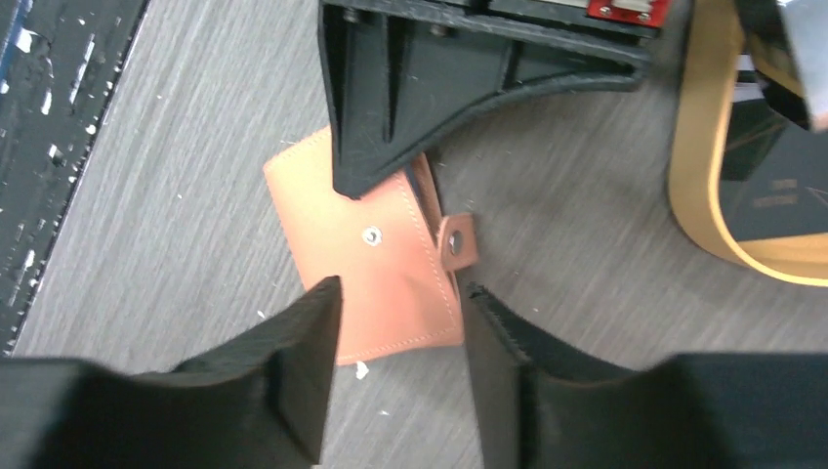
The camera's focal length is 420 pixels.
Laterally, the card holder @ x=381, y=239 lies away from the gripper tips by 9 millimeters to the left.
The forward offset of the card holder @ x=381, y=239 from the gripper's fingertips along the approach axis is 38 millimeters.
